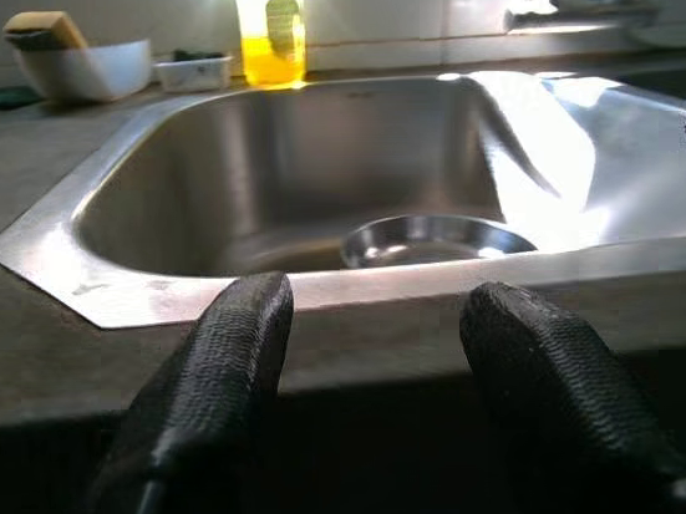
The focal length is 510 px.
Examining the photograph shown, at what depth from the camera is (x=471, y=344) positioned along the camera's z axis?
99 millimetres

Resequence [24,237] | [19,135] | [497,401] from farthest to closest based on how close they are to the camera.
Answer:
1. [19,135]
2. [24,237]
3. [497,401]

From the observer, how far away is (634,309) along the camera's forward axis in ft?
0.529

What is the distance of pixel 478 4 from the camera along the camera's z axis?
2.077 feet

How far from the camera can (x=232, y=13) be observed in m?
0.604

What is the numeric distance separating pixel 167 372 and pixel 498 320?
54 millimetres

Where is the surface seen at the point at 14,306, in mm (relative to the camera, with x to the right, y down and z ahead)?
(-117, 18, 180)

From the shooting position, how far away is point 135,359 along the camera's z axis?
15.0 cm

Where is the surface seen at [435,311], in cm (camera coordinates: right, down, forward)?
(3.0, 1.7, 16.3)

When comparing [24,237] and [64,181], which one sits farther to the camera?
[64,181]

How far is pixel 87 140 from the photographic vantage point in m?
0.400

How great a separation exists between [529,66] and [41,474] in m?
0.656

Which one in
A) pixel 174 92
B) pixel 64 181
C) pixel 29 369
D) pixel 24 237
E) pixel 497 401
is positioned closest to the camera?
pixel 497 401

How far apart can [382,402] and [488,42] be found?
63.4cm

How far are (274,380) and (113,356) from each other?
0.091m

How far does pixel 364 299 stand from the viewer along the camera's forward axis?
172 mm

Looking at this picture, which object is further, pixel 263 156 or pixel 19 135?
pixel 263 156

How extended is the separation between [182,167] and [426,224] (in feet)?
0.866

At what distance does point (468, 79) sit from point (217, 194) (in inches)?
12.92

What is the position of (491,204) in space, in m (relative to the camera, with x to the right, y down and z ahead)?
(0.188, -0.067, 0.636)

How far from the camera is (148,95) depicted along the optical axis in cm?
56.0

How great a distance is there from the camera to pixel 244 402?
0.063 m

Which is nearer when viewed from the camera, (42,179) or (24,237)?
(24,237)
